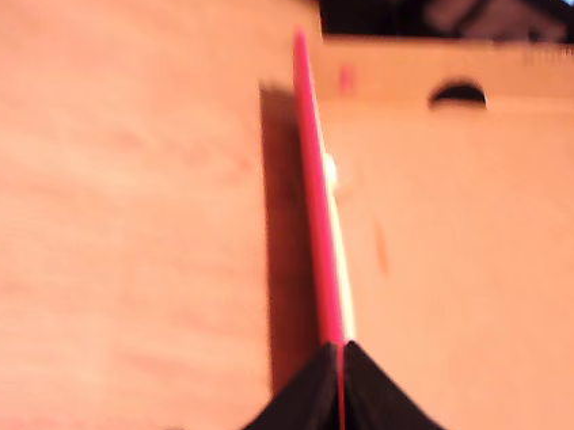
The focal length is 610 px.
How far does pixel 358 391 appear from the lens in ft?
0.34

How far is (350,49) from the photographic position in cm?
31.7

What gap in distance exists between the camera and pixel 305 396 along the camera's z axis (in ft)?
0.34

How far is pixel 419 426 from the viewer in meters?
0.09
